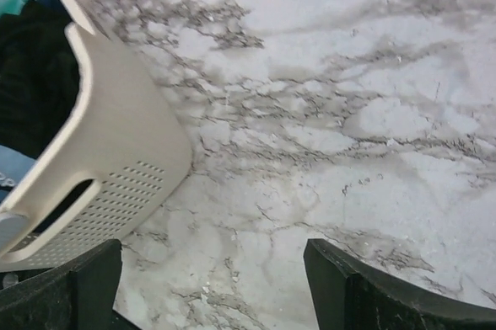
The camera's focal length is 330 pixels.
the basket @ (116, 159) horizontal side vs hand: Left
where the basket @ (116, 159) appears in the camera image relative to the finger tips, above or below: Above
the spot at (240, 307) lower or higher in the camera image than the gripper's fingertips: Lower
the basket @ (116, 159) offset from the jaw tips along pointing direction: 13.1cm
